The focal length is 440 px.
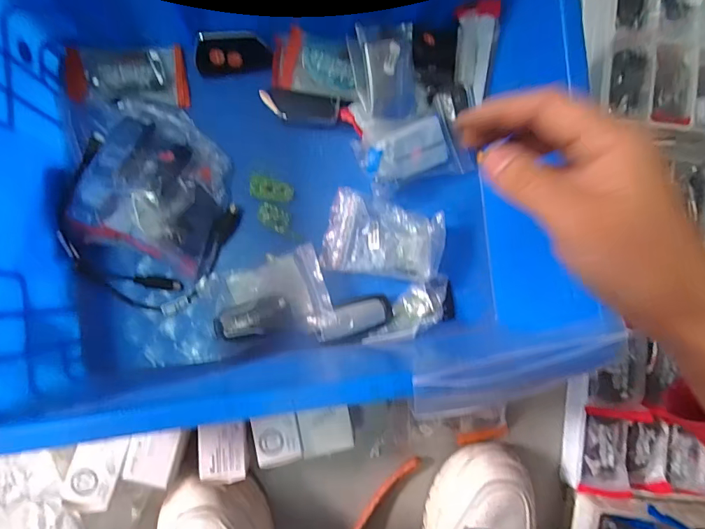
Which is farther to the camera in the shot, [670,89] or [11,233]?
[670,89]

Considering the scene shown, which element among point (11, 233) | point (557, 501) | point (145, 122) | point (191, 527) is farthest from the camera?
point (557, 501)

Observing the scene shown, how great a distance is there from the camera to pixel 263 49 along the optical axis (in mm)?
405

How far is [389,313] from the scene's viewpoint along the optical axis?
1.408ft

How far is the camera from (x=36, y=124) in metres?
0.36

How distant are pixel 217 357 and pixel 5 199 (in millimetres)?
199

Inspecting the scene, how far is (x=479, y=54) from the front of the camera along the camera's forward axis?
395 mm

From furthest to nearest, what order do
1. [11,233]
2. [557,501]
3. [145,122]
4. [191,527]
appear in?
[557,501] > [145,122] > [191,527] > [11,233]

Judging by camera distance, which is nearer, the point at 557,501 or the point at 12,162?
the point at 12,162

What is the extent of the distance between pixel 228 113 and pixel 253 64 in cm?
5.0

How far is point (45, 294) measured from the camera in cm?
34.8

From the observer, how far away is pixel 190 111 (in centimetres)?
41.4

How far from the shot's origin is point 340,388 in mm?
398

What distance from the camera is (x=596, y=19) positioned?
443mm

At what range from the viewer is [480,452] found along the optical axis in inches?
16.20

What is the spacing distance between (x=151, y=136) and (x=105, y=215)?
3.26 inches

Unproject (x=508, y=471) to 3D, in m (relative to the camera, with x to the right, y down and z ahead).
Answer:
(0.136, 0.182, 0.389)

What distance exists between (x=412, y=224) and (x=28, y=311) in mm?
316

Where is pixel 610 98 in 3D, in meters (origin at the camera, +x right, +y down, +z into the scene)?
(0.247, -0.160, 0.426)

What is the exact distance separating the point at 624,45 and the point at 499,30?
14.8 centimetres

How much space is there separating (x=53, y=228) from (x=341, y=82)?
0.28 m

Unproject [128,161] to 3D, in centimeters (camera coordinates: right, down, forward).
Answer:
(-18.9, -8.6, 37.4)

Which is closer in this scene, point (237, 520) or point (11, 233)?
point (11, 233)
